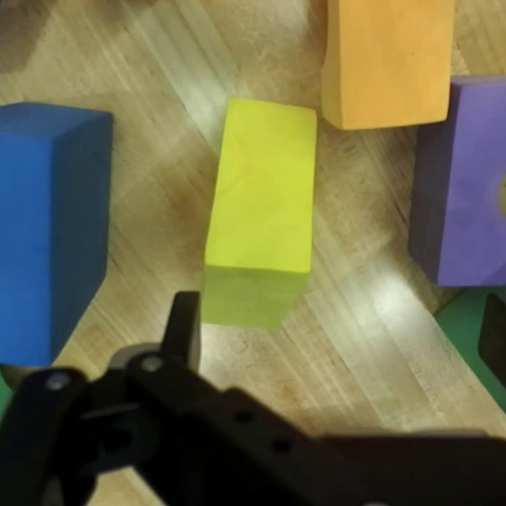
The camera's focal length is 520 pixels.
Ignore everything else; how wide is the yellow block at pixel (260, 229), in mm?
37mm
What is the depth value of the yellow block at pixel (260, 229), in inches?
7.4in
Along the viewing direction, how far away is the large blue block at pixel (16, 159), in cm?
14.4cm
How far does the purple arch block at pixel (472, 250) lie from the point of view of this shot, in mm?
195mm
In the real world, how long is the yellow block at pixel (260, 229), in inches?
3.8in
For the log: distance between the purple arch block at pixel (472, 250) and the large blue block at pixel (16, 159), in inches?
6.3in
